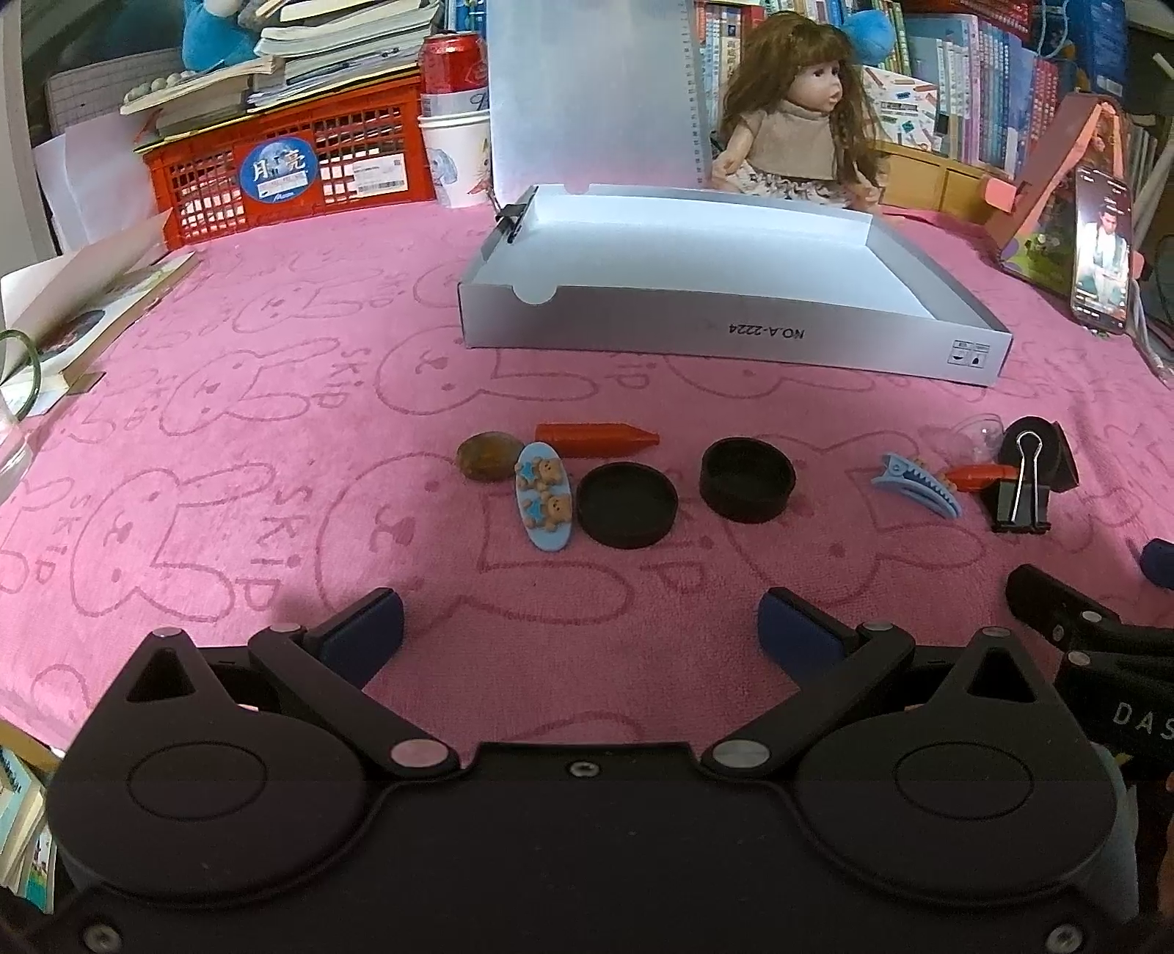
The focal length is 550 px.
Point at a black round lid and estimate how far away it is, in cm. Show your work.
Pixel: (625, 505)
Endpoints: (575, 505), (677, 505)
Apparent size = 677 - 575 = 102 px
Real size ≈ 3.4 cm
Depth = focal length · real size / apparent size = 550 · 3.4 / 102 = 18.3 cm
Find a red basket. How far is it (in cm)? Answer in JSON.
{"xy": [348, 127], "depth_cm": 47.4}
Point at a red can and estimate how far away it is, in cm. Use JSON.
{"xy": [450, 57], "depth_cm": 38.7}
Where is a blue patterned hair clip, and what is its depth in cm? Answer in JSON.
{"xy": [902, 475], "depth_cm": 18.3}
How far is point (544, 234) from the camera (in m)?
0.391
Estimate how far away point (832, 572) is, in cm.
16.6
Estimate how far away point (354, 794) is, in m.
0.049
